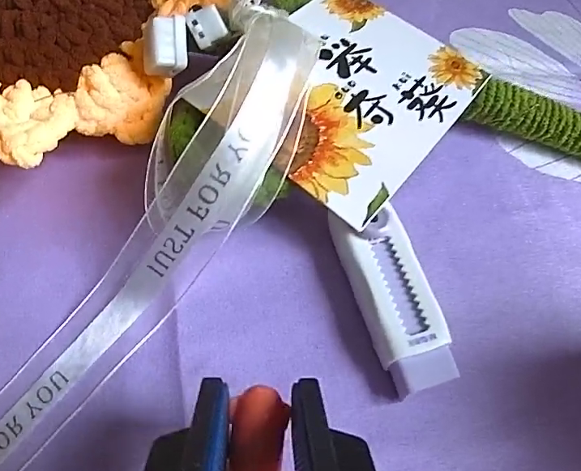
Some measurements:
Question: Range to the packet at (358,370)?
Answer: packet not found

